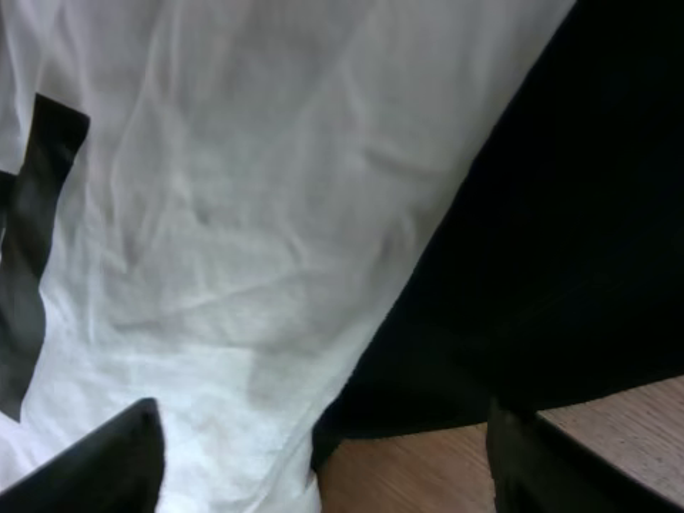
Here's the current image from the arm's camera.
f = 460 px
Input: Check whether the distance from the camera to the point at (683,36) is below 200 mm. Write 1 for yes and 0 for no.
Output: 1
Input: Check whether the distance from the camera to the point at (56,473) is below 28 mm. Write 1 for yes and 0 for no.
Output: 0
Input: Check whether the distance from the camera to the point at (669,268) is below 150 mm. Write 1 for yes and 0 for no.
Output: 1
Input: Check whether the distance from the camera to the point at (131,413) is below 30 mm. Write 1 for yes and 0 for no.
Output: 0
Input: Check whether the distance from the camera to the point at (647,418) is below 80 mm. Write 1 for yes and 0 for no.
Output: 0
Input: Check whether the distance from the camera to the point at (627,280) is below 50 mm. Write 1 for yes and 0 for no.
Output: 0
